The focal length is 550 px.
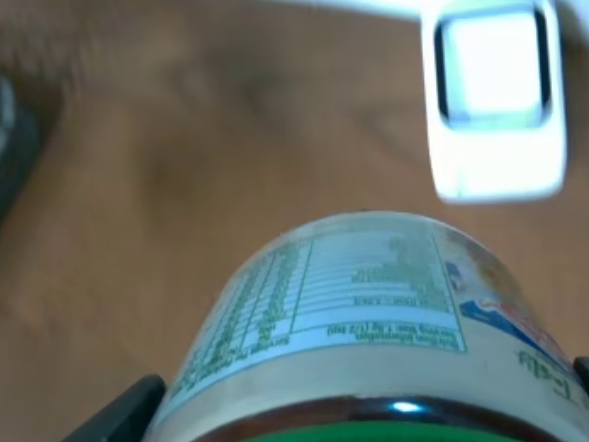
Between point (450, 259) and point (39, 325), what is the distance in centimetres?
48.5

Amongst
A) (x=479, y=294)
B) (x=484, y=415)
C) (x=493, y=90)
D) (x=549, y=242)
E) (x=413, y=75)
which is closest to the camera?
(x=484, y=415)

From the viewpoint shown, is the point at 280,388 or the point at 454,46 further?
the point at 454,46

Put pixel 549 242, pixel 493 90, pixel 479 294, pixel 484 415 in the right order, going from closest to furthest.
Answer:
1. pixel 484 415
2. pixel 479 294
3. pixel 493 90
4. pixel 549 242

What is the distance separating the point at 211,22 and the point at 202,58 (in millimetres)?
39

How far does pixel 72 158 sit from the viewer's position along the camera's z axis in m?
0.543

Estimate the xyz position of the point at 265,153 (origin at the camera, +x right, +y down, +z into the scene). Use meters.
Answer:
(-0.023, -0.057, 0.475)

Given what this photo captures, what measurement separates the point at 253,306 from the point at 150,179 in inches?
17.48

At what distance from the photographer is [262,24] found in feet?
1.696

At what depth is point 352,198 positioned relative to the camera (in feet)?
1.429

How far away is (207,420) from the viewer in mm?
65

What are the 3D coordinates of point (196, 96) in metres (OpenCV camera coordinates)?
(-0.088, -0.115, 0.517)

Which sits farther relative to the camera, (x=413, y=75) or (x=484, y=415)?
(x=413, y=75)

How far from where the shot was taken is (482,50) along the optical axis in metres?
0.347

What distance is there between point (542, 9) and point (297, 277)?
0.334 meters

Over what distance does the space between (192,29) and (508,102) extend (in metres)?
0.329

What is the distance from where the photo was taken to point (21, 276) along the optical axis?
1.710 ft

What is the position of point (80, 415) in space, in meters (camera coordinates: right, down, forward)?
(-0.168, 0.155, 0.460)

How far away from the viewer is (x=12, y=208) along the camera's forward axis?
548 mm

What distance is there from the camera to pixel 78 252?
0.508 m

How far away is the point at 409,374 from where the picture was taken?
0.197ft

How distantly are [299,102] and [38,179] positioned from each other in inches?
10.37

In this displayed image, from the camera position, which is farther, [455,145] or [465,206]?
[465,206]
